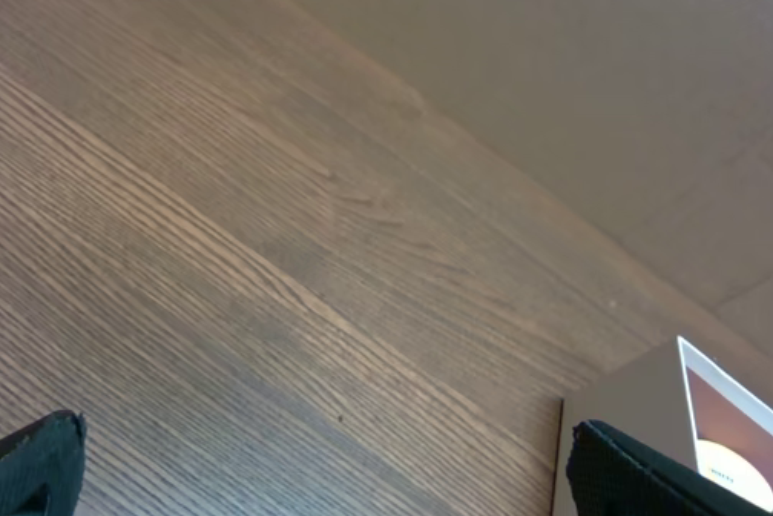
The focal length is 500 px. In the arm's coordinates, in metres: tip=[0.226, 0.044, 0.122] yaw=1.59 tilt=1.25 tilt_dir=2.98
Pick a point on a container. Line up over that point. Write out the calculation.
Container: at (628, 398)
Where the gripper would land: below the picture
Gap right in the picture ≈ 0.249 m
Gap up in the picture ≈ 0.105 m
Picture right, in the arm's axes = (cos(yaw), sin(yaw)) = (cos(1.59), sin(1.59)) = (-0.019, 1.000)
Picture up, in the arm's axes = (-sin(yaw), cos(yaw)) = (-1.000, -0.019)
Move = gap right * picture right + gap up * picture up = 0.249 * (-0.019, 1.000) + 0.105 * (-1.000, -0.019) = (-0.110, 0.247) m
Target = tip + move = (0.226, 0.044) + (-0.110, 0.247) = (0.116, 0.291) m
Distance to move = sqrt((-0.110)^2 + 0.247^2) = 0.270 m
Lined up before the move (within 0.02 m)? 0.270 >= 0.02, so no
